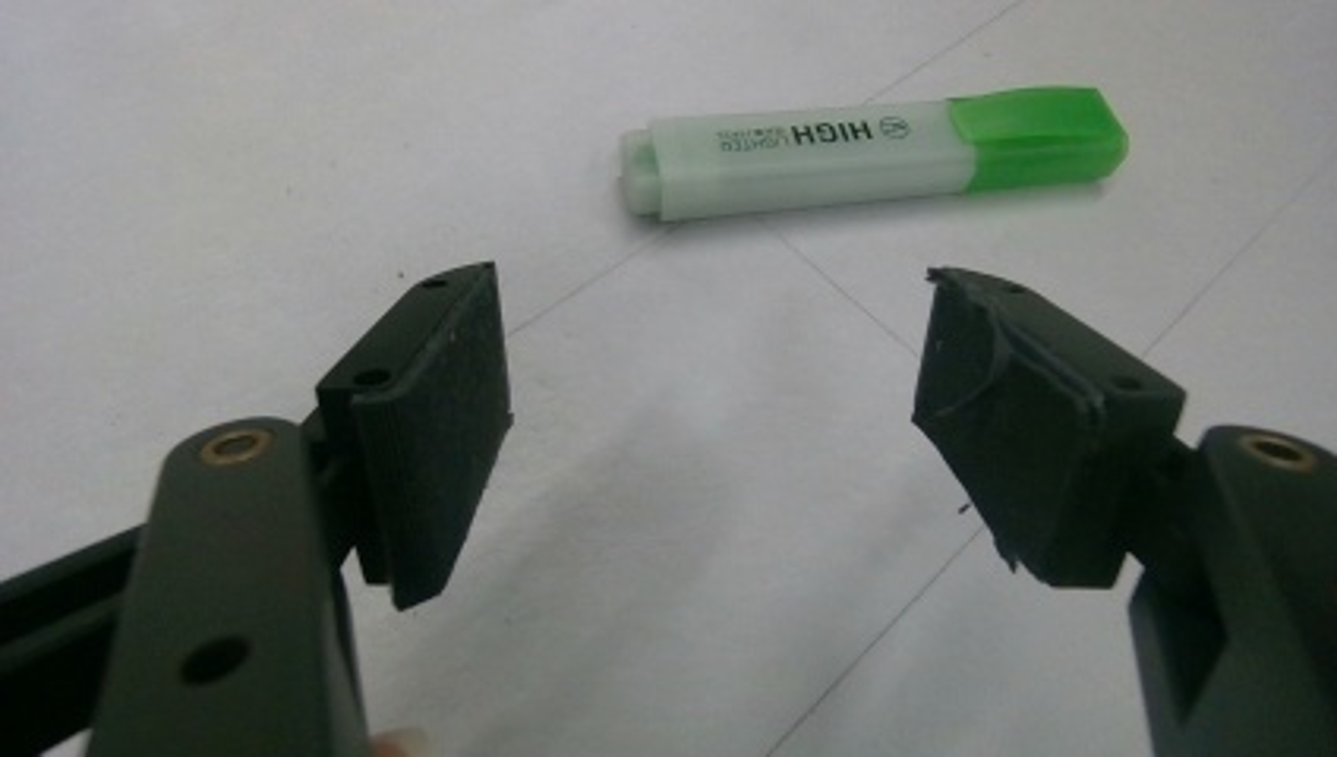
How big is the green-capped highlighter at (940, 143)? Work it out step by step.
Real size ≈ 12.1 cm
Endpoints: (621, 174), (1121, 127)
Apparent size = √((1121 - 621)² + (174 - 127)²) = 502 px
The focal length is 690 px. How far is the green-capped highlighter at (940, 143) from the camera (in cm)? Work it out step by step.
Depth = focal length · real size / apparent size = 690 · 12.1 / 502 = 16.6 cm
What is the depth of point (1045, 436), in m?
0.082
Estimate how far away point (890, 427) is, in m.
0.140
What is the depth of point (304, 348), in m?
0.146
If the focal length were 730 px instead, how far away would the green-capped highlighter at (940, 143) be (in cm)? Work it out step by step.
Depth = focal length · real size / apparent size = 730 · 12.1 / 502 = 17.6 cm
